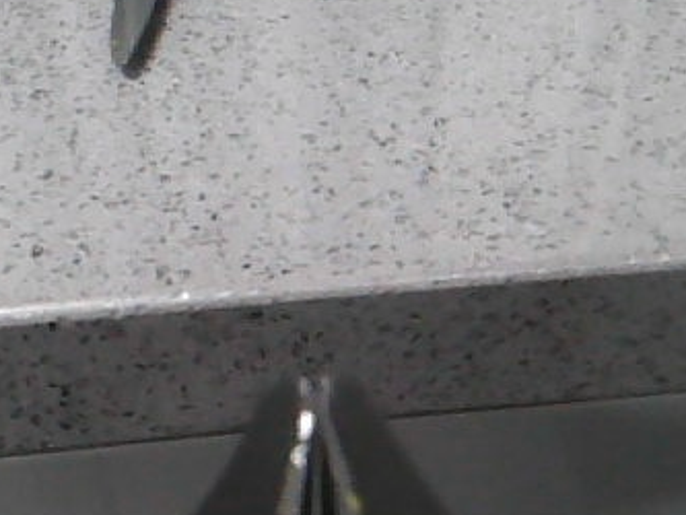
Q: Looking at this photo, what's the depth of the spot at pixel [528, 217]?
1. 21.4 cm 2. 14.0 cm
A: 1
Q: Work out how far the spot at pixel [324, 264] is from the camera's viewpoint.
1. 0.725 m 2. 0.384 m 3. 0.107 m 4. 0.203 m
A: 4
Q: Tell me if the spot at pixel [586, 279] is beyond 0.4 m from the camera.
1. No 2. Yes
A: 1
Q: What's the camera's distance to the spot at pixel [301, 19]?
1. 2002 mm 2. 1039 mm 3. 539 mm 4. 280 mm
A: 4
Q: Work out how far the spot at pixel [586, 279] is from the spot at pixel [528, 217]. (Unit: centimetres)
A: 1.9 cm
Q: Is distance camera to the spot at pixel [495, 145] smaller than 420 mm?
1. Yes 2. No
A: 1
